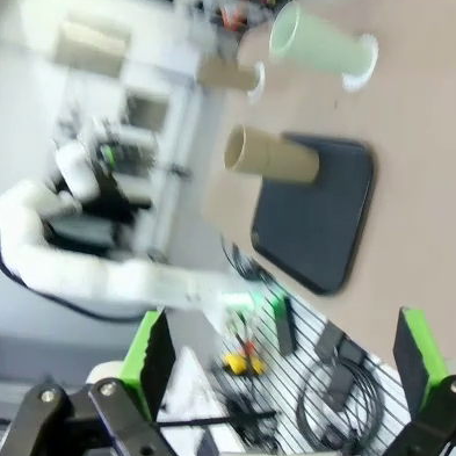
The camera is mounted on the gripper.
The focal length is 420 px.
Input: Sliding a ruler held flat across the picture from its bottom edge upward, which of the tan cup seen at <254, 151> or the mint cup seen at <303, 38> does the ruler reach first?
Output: The tan cup.
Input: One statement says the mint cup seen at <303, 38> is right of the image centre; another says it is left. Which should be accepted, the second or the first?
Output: The first.
